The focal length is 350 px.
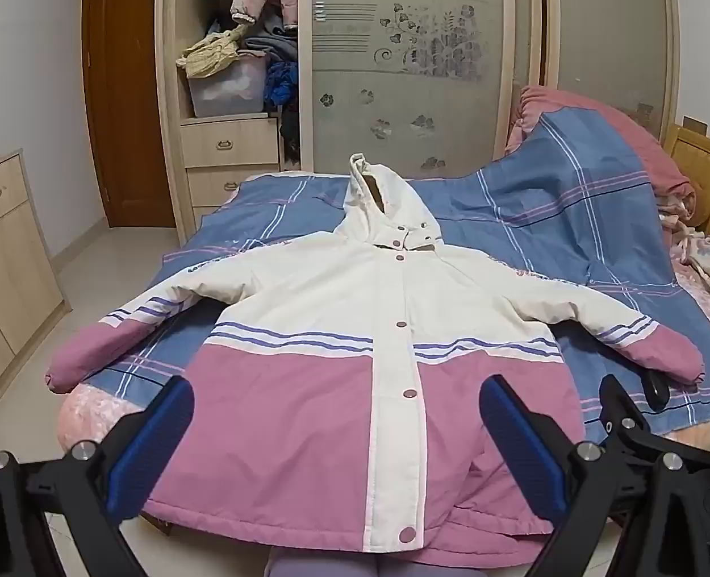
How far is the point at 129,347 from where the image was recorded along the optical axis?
1.418 ft

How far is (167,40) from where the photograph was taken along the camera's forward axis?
0.966 meters

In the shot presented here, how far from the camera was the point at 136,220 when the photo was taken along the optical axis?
6.203ft

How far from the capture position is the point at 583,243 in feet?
2.582

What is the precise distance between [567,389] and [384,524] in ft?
0.988

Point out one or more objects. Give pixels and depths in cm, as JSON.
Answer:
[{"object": "wardrobe", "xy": [392, 59], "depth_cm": 107.0}]

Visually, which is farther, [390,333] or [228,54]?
[228,54]

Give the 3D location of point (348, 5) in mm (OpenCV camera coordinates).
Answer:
(-6, -1004, 944)

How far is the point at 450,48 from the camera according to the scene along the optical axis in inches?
40.88

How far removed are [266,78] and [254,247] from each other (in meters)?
0.866

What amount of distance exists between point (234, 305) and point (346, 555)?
36.5 centimetres

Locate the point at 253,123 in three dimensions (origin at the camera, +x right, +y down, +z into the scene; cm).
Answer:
(-39.7, -65.1, 123.2)

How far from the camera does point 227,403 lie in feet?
1.126

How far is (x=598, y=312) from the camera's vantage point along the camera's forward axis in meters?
0.470

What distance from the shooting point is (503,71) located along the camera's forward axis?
1.073m

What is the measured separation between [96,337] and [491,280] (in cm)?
66.9

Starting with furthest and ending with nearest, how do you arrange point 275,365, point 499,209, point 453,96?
point 453,96 → point 499,209 → point 275,365
